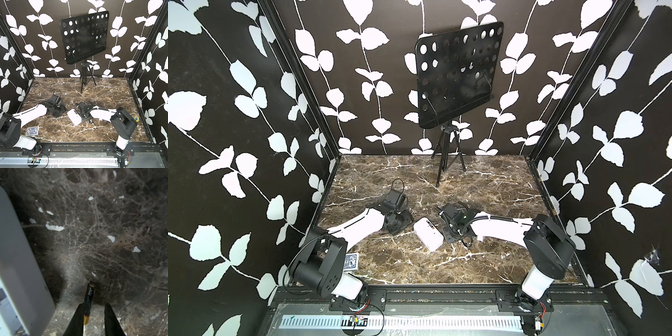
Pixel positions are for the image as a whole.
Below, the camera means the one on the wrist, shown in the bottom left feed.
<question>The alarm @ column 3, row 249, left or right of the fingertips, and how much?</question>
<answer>6 cm to the left</answer>
